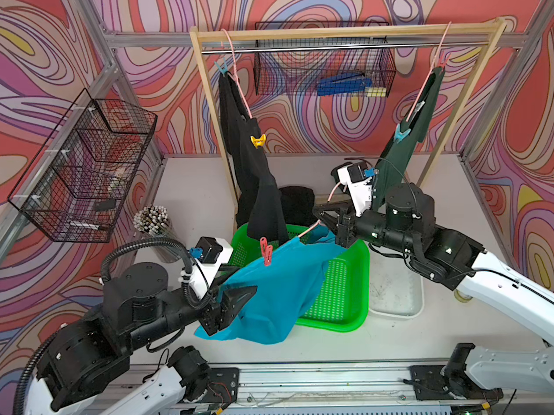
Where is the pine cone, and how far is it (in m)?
(140, 219), 0.823 m
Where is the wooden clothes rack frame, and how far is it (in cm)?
(198, 35), 60.6 cm
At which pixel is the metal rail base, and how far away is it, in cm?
(297, 399), 74.3 cm
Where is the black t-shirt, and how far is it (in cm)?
(263, 209), 68.1 cm
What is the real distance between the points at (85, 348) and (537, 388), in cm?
67.0
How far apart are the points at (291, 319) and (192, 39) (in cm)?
63.4
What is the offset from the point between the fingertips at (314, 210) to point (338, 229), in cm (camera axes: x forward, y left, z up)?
-4.5, -4.3, -3.2
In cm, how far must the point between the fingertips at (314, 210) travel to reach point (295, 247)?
8.2
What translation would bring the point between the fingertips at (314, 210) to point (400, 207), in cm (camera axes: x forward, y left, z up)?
-17.0, -12.0, 1.7
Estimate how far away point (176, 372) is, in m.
0.641
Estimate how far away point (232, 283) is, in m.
0.565
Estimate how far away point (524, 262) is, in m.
0.956
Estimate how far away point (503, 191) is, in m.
1.054
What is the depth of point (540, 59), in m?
0.896
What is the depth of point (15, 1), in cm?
65.1
